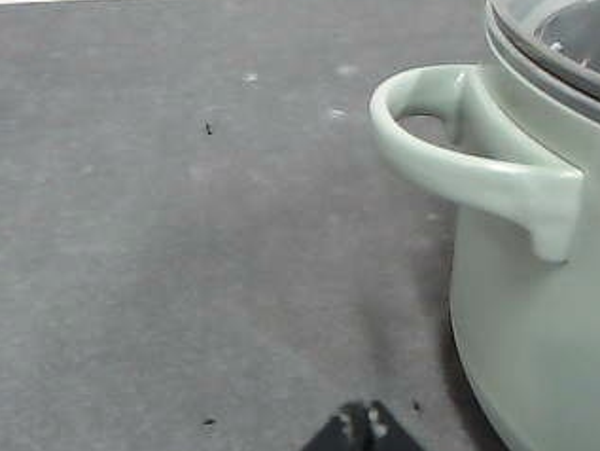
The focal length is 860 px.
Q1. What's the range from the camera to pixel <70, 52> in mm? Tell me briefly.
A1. Around 638 mm.

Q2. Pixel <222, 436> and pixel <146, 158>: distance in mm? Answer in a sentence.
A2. It's about 226 mm.

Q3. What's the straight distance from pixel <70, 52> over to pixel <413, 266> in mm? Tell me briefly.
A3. About 364 mm apart.

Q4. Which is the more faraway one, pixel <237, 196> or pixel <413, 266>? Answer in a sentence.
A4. Pixel <237, 196> is the farther one.

